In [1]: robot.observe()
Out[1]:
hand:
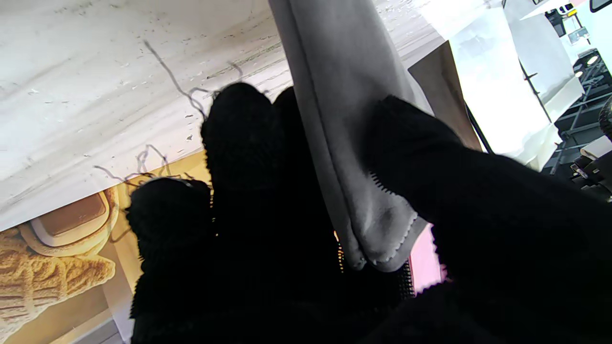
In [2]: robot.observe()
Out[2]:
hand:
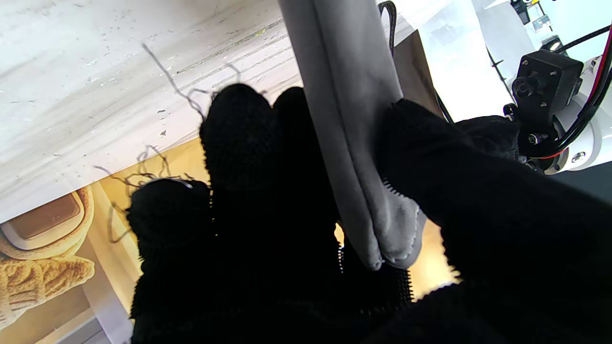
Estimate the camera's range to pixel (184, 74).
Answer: 30.0cm.
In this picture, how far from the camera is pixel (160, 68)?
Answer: Estimated at 26.4cm.
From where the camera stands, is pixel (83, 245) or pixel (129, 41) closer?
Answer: Pixel (129, 41) is the nearer one.
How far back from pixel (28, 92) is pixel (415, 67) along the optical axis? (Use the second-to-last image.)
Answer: 79.1cm behind.
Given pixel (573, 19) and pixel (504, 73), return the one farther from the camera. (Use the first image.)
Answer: Pixel (573, 19).
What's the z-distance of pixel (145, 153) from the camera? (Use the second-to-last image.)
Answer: Depth: 40.3cm.
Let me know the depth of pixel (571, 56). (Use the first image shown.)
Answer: It's 361.0cm away.
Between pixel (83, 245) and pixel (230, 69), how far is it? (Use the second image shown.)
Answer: approx 37.9cm
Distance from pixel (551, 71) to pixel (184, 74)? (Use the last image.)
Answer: About 34.3cm apart.
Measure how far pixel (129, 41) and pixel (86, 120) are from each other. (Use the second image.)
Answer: 12.5cm
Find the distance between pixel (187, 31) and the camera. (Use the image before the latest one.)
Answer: Depth: 20.5cm.
